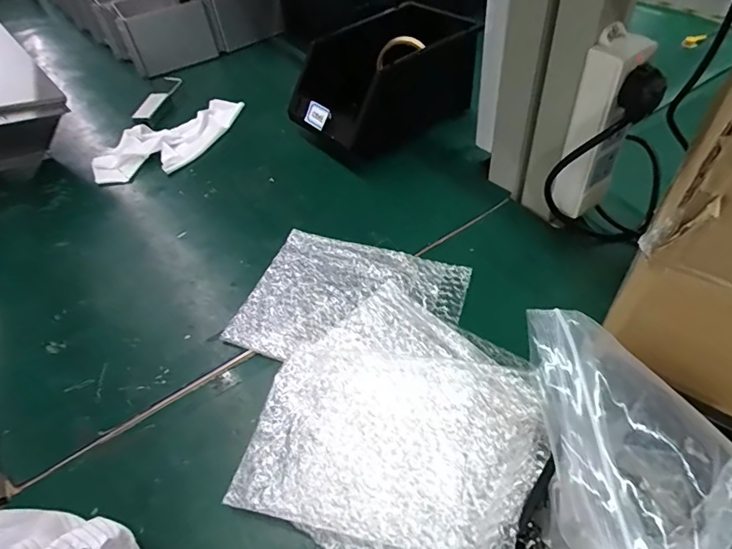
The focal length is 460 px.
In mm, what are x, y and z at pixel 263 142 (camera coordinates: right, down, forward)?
(-151, -195, 686)

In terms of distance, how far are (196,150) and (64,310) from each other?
0.970ft

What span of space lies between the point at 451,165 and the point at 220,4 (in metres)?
0.588

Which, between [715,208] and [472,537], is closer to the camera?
[715,208]

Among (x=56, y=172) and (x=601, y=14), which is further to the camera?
(x=56, y=172)

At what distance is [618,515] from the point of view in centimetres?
21.5

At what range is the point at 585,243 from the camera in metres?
0.520

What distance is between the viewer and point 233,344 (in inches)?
17.91

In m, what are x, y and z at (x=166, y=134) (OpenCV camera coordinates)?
(-0.303, -0.213, 0.705)

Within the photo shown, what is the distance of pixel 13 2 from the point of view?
113.4cm

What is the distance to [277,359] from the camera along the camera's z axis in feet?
1.439

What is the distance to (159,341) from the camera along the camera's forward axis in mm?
466

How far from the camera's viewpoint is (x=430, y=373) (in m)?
0.381

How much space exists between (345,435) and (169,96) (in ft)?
2.226

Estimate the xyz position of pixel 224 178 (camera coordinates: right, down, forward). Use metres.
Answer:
(-0.199, -0.136, 0.653)

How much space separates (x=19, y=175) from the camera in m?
0.677

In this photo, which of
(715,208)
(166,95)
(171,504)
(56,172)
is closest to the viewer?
(715,208)

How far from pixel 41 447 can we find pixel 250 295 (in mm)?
223

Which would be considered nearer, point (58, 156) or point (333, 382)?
point (333, 382)

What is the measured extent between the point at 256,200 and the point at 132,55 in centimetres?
53.3

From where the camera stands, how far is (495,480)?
313 mm

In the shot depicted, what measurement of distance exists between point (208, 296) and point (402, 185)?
0.954ft

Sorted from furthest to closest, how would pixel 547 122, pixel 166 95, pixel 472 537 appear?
pixel 166 95
pixel 547 122
pixel 472 537
